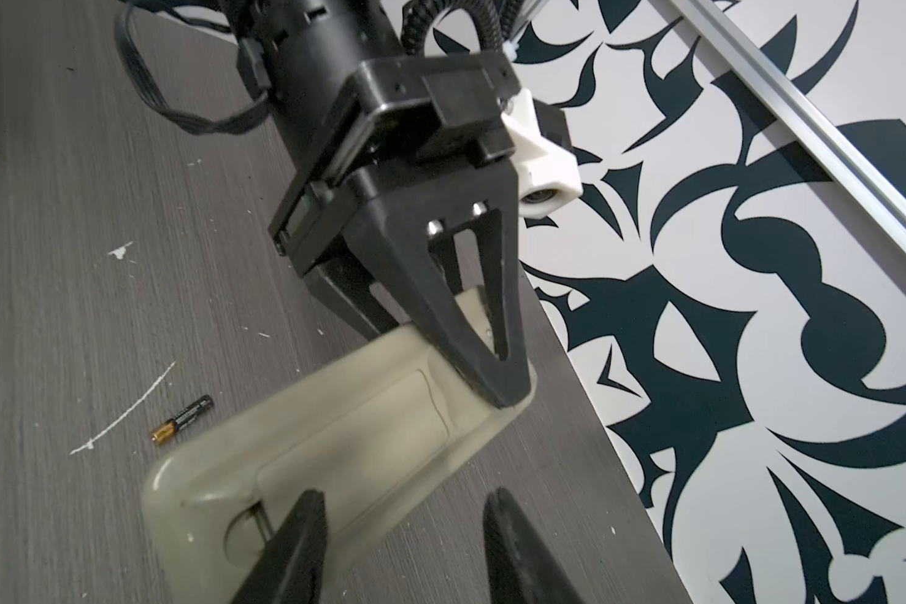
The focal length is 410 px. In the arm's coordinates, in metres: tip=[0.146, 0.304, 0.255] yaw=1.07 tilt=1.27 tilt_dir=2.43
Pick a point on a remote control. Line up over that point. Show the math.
Remote control: at (356, 442)
Where the gripper would land: (353, 532)
Gap right in the picture ≈ -0.004 m
Gap up in the picture ≈ 0.020 m
Picture right, in the arm's axes = (cos(yaw), sin(yaw)) = (cos(1.07), sin(1.07)) = (0.480, 0.877)
Picture up, in the arm's axes = (-sin(yaw), cos(yaw)) = (-0.877, 0.480)
Move = gap right * picture right + gap up * picture up = -0.004 * (0.480, 0.877) + 0.020 * (-0.877, 0.480) = (-0.019, 0.006) m
Target = tip + move = (0.146, 0.304) + (-0.019, 0.006) = (0.127, 0.310) m
Length of the move = sqrt((-0.019)^2 + 0.006^2) = 0.01992 m
Lined up already (within 0.02 m)? 0.01992 < 0.02, so yes
